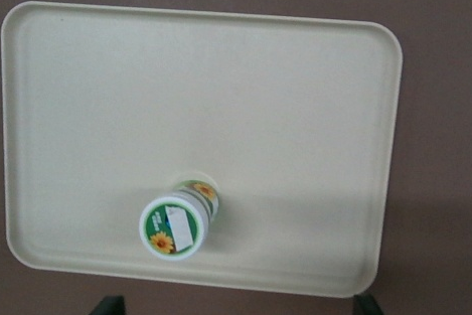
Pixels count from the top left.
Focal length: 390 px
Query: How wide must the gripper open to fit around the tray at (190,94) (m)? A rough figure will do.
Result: Probably around 0.27 m.
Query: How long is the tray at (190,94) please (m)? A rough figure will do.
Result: 0.39 m.
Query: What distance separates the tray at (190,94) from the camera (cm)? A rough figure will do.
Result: Its depth is about 38 cm.
